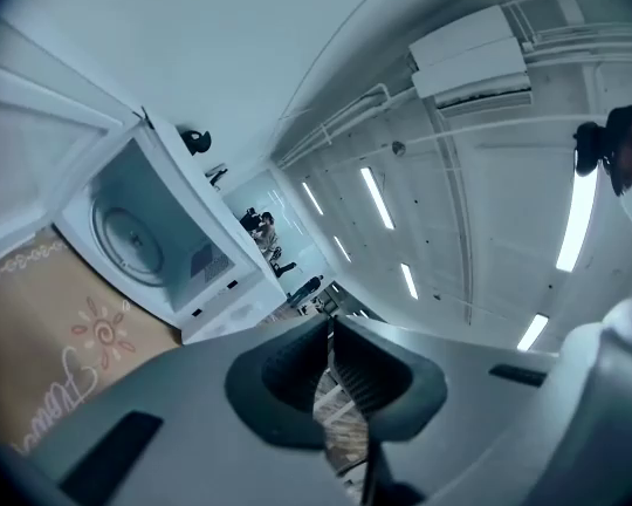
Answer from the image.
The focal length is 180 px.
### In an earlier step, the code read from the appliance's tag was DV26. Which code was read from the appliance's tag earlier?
The code read from the tag was DV26.

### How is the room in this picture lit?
It is lit by long, bright white light strips on the ceiling.

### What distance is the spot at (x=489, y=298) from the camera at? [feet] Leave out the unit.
8.2

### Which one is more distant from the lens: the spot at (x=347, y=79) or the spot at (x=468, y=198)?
spot at (x=468, y=198)

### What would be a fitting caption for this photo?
A robot gripper's wide-angle view of an open white microwave in a room with bright ceiling lights.

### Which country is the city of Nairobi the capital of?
Nairobi is the capital of Kenya.

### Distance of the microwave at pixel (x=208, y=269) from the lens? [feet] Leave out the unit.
1.2

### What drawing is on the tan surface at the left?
It has a reddish sun-like or flower-like shape with a spiral center and short rays around it.

